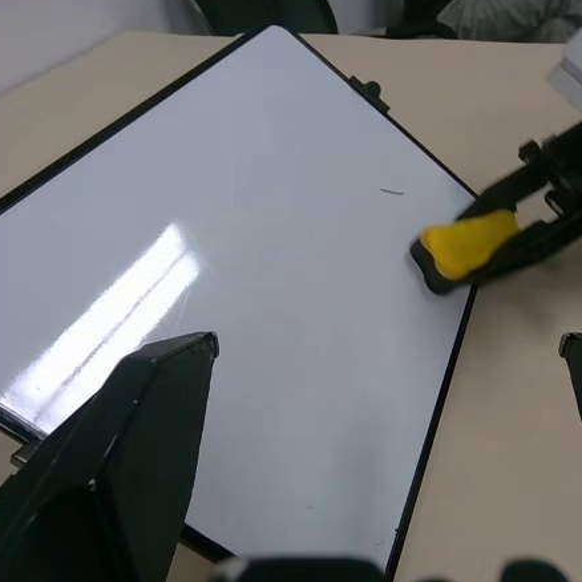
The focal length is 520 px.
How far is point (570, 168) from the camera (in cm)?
28.0
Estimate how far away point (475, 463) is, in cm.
23.7
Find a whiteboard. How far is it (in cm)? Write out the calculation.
Position in the image: (251, 209)
Endpoints: (44, 172), (440, 392)
Size in pixels = sqrt((440 - 44)**2 + (392 - 172)**2) = 453 px
Real size ~ 19.4 cm
Distance from the camera = focal length * real size / size in pixels = 520 * 19.4 / 453 = 22.3 cm
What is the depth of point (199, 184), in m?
0.233
